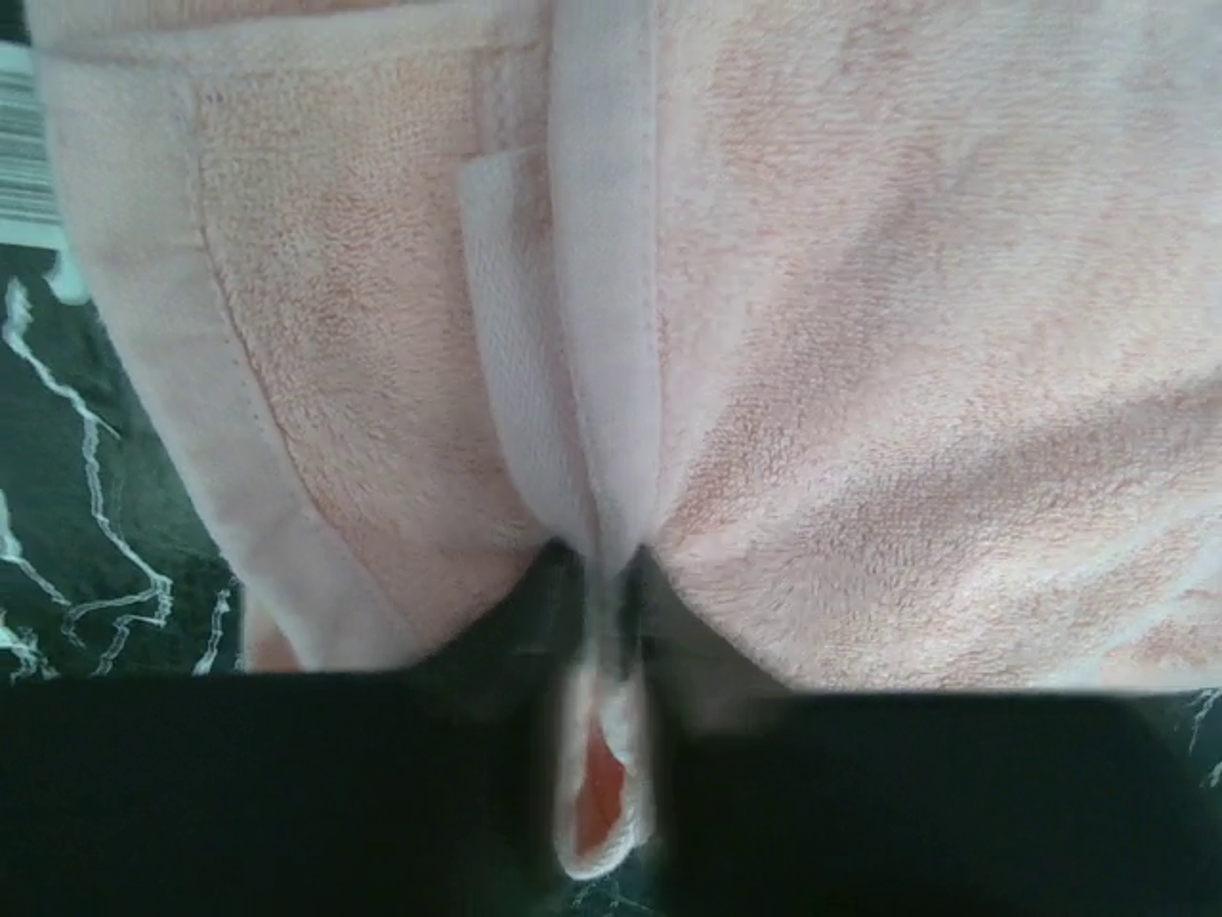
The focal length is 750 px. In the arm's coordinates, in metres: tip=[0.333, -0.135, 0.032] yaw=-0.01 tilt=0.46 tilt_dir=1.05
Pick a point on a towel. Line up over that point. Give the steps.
Towel: pixel (896, 325)
Going straight down, the gripper lands at: (602, 557)
Gap right in the image: about 0.059 m
Gap up in the image: about 0.045 m
Image right, in the arm's axes = (cos(yaw), sin(yaw)) = (cos(-0.01), sin(-0.01)) = (1.000, -0.010)
Image up, in the arm's axes = (-sin(yaw), cos(yaw)) = (0.010, 1.000)
Move = gap right * image right + gap up * image up = 0.059 * (1.000, -0.010) + 0.045 * (0.010, 1.000) = (0.059, 0.044) m
Target = tip + move = (0.333, -0.135) + (0.059, 0.044) = (0.392, -0.091) m
Distance to move = sqrt(0.059^2 + 0.044^2) = 0.074 m
Already lined up (within 0.02 m)? 0.074 >= 0.02, so no
